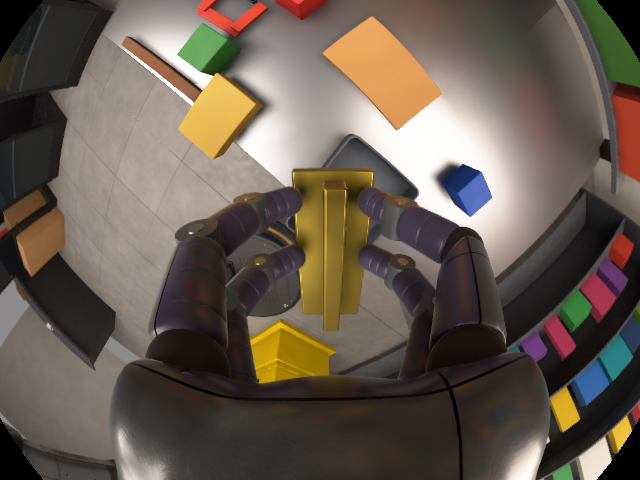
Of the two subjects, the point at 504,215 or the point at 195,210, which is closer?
the point at 504,215

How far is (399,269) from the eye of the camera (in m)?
0.13

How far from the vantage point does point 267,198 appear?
0.12 m

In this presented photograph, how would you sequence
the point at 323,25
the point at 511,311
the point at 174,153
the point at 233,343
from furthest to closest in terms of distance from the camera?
the point at 511,311 → the point at 174,153 → the point at 323,25 → the point at 233,343

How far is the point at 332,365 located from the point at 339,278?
2266 millimetres

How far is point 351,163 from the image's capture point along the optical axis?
0.28m

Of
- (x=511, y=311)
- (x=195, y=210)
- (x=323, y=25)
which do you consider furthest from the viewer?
(x=511, y=311)

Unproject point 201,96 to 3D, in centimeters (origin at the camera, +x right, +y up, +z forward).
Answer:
(-14.4, 17.4, 20.1)

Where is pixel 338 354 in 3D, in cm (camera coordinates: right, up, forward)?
(17.6, -108.9, 190.2)

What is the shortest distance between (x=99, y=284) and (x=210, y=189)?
6.904ft

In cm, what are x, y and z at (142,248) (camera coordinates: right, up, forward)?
(-135.0, -6.5, 129.9)

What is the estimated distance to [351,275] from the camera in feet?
0.60

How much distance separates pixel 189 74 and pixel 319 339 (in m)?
1.90

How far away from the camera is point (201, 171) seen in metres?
1.04

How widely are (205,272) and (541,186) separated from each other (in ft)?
1.79

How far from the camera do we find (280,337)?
1.54 metres

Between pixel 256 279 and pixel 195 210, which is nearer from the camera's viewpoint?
pixel 256 279

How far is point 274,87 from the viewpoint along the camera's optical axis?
230 millimetres

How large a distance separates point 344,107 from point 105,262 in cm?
241.0

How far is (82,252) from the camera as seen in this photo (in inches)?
52.96

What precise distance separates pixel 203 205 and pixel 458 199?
1.24 metres

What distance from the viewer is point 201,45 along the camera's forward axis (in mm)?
155

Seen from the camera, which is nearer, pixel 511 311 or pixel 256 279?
pixel 256 279
